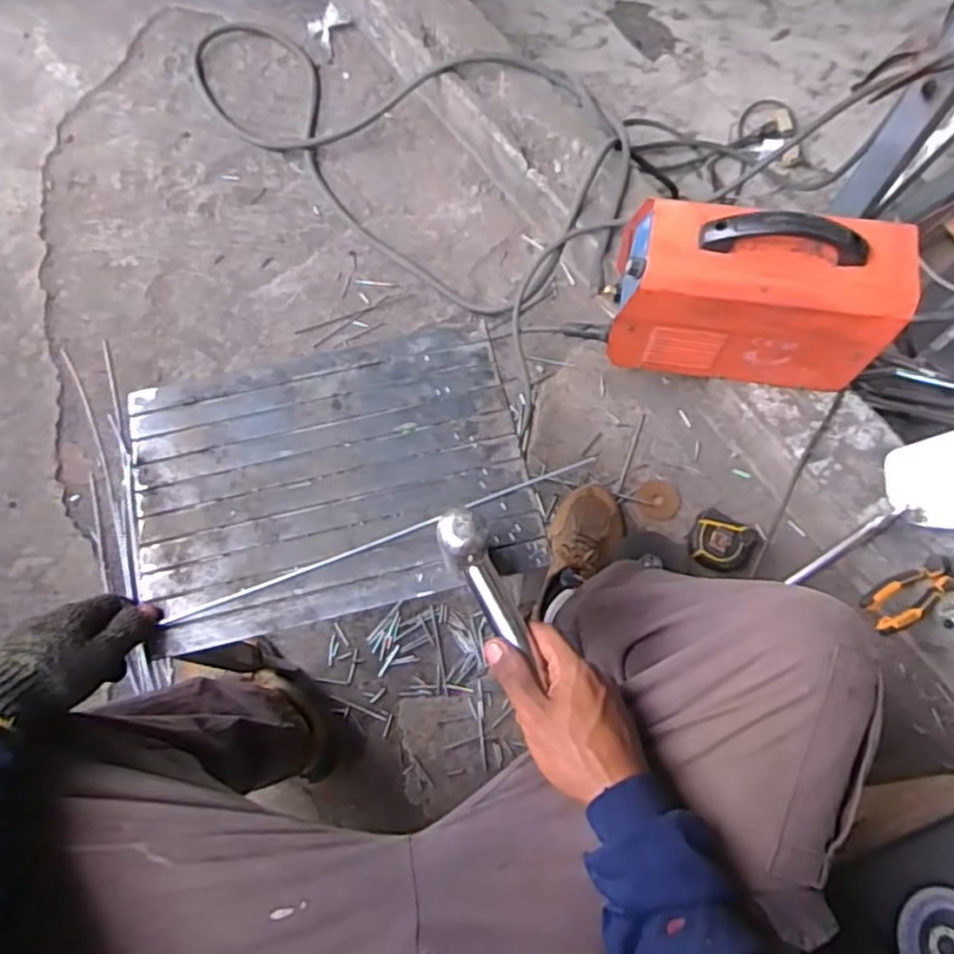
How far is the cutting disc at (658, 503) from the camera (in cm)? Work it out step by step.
Edge pixels: (635, 500), (681, 500)
Physical span ≈ 6.9 cm
Span in pixels = 681 - 635 = 46 px
Focal length ≈ 680 px
Distance = focal length * physical span / span in pixels = 680 * 6.9 / 46 = 102.0 cm
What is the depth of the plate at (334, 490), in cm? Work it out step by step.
Edge pixels: (136, 531), (518, 440)
Physical span ≈ 35.5 cm
Span in pixels = sqrt((518 - 136)^2 + (531 - 440)^2) = 393 px
Distance = focal length * physical span / span in pixels = 680 * 35.5 / 393 = 61.4 cm
